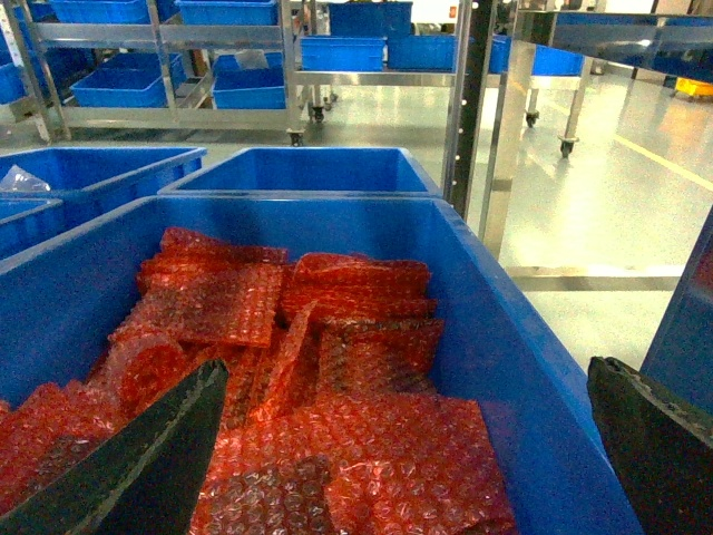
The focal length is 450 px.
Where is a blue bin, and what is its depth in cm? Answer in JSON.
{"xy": [380, 177], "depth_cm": 96.9}
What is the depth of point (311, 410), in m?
0.270
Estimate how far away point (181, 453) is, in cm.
7.7
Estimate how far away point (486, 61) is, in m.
0.708
